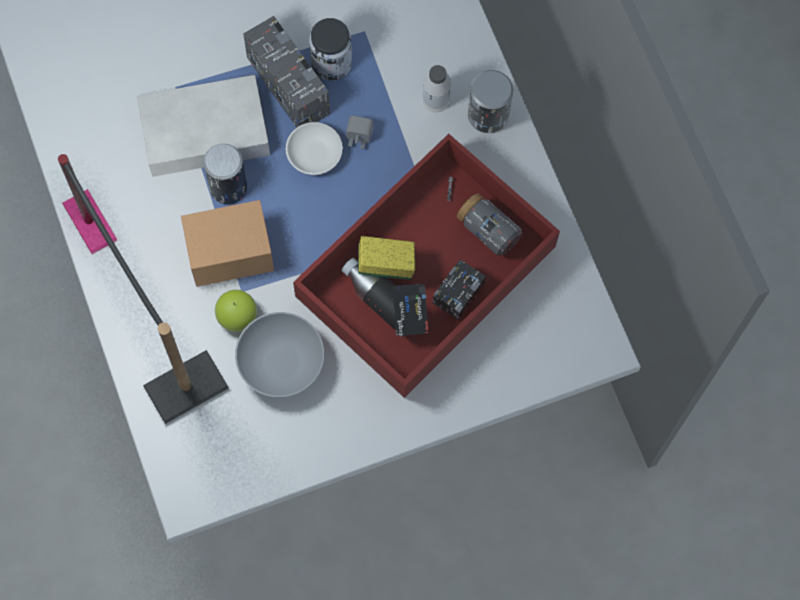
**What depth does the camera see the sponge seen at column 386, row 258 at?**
293 cm

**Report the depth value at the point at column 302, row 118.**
304 cm

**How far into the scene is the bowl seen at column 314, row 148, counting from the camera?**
307 cm

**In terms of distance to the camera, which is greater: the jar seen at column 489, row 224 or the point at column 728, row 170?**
The point at column 728, row 170

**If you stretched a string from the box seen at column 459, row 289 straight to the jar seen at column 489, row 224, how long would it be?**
12 cm

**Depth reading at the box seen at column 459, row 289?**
294 cm

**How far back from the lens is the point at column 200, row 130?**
303 cm

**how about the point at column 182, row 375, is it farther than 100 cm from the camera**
Yes

